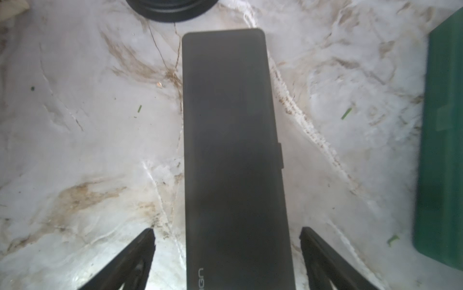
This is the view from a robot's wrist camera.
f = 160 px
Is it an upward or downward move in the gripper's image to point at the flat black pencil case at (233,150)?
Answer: Up.
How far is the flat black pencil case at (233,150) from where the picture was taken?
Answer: 11.5 cm.
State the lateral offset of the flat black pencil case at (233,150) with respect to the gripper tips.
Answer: Right 0.3 cm.
